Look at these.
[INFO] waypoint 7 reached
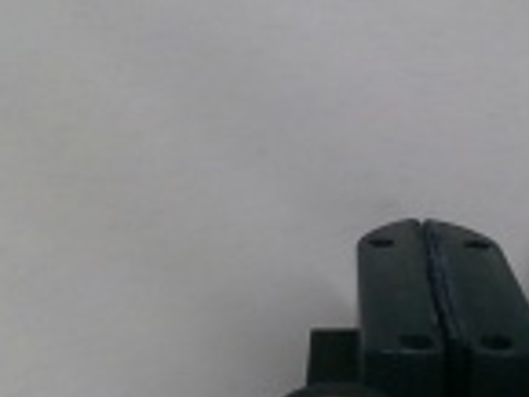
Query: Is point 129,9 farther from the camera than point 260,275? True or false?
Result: True.
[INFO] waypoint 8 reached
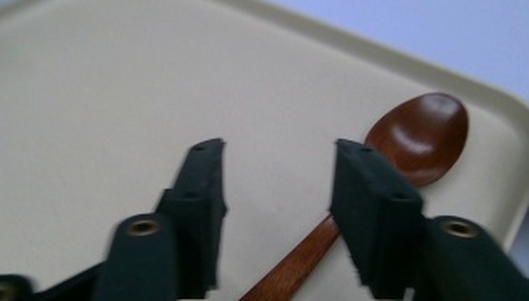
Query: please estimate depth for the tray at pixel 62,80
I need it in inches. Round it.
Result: 9 inches.
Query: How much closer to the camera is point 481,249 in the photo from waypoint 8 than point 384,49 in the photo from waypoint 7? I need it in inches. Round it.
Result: 3 inches.
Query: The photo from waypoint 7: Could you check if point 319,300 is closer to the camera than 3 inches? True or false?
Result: False.
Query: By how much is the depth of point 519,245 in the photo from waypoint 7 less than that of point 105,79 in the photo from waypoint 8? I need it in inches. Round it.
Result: 5 inches.
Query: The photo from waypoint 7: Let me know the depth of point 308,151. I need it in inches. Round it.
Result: 5 inches.
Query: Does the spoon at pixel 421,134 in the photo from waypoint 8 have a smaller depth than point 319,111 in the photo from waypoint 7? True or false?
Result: False.
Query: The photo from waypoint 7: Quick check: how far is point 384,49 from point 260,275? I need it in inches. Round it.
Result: 2 inches.
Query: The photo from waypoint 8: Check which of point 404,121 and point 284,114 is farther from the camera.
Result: Point 284,114.
